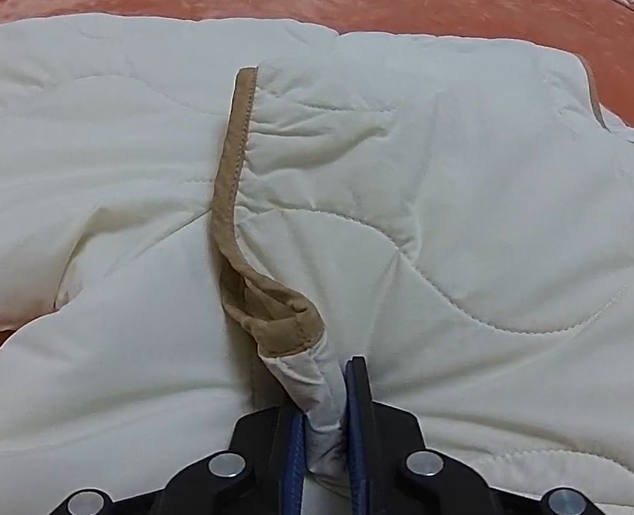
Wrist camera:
Quick one: depth of pixel (309, 490) (m)? The picture puts pixel (309, 490) at a depth of 0.090 m.
Depth of the cream quilted jacket at pixel (478, 235) from the viewer (m)? Don't guess: give "N/A" if it isn't shown. The distance from the camera to the cream quilted jacket at pixel (478, 235) is 0.125 m.
Which is closest to the camera between pixel (76, 259) and pixel (32, 119)? Comparing how far pixel (76, 259) and pixel (32, 119) are from the camera, the nearer is pixel (76, 259).
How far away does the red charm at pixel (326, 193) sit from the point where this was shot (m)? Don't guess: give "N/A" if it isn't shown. N/A
